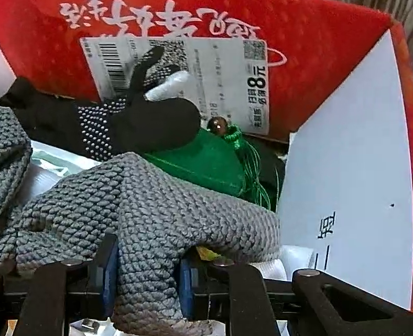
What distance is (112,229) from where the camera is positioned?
0.13 m

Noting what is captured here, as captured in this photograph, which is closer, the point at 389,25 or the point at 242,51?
the point at 389,25

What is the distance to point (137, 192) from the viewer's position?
0.13 metres

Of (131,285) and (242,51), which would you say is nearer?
(131,285)

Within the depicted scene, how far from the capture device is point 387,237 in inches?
5.33

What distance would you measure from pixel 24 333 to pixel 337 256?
0.14m

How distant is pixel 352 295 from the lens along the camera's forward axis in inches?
3.19

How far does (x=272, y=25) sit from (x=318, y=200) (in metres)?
0.10

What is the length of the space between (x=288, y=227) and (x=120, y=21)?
0.17 m

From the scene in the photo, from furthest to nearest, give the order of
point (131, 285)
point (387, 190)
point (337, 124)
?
point (337, 124) → point (387, 190) → point (131, 285)

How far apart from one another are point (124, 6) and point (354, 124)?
0.522 feet

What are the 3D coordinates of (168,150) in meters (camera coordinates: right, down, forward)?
(-0.018, -0.008, 0.188)

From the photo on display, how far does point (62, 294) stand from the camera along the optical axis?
7.5 centimetres

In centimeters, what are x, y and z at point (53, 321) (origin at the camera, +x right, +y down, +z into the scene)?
(-2.8, 2.9, 6.5)

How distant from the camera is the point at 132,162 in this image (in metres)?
0.14

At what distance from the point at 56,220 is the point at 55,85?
8.11 inches

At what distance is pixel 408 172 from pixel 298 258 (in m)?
0.07

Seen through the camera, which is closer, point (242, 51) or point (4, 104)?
point (242, 51)

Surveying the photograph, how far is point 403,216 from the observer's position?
0.13 m

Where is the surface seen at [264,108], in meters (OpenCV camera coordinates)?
(0.041, -0.042, 0.274)

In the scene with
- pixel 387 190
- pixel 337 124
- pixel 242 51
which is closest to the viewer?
pixel 387 190

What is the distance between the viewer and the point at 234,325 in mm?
70

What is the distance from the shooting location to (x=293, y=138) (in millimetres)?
274
